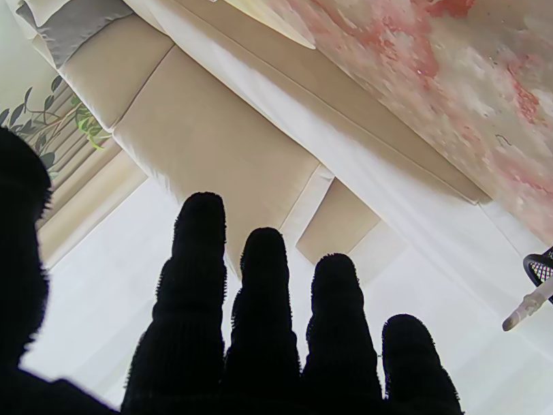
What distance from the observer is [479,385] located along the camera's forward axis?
49.7 centimetres

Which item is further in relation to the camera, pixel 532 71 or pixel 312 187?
pixel 312 187

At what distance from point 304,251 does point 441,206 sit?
203 millimetres

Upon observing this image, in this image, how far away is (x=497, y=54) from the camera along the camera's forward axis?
0.298 meters

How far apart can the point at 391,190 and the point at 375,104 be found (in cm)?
14.4

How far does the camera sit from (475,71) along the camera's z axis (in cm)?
34.0

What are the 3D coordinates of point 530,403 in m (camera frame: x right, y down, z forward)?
(0.312, 0.241, 0.486)

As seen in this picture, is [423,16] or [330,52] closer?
[423,16]

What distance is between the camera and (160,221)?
2.019 feet

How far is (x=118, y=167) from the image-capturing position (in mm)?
656

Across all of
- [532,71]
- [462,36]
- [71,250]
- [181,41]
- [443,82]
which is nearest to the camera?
[532,71]

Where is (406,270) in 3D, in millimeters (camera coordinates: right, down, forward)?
(180, 87, 538)

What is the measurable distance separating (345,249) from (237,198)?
0.187m

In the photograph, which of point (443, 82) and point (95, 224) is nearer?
point (443, 82)

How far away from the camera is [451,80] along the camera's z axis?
14.97 inches

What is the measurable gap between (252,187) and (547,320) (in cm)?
43.3

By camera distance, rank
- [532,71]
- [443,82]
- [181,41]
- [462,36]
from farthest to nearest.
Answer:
[181,41]
[443,82]
[462,36]
[532,71]

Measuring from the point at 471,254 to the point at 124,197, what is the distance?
549mm

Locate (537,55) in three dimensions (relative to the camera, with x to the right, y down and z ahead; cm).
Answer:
(17.8, -10.4, 26.8)

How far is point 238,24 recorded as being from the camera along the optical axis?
703 millimetres

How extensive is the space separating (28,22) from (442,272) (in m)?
0.980

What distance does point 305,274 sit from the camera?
555 mm

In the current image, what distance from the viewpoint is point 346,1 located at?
424 mm
